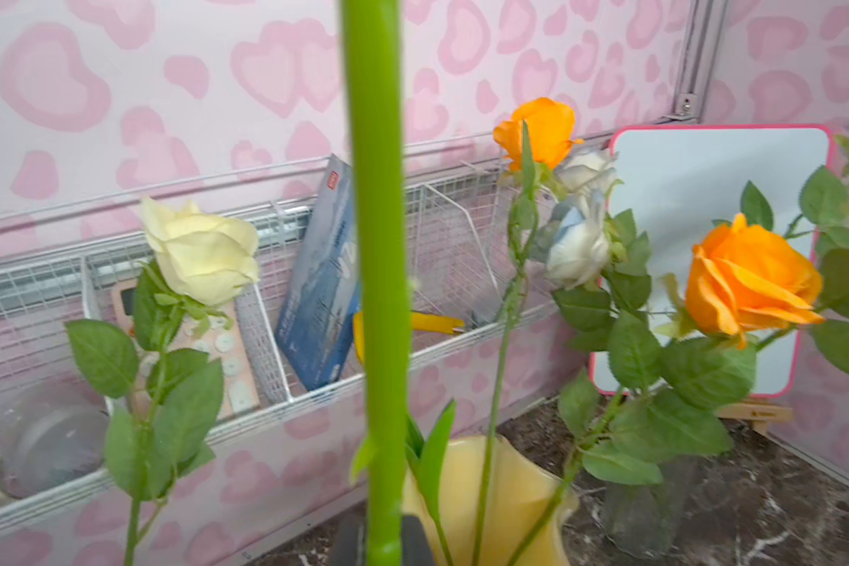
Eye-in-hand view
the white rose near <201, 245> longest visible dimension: 69 mm
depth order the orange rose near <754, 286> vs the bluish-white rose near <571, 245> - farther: the bluish-white rose
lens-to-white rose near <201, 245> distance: 269 mm
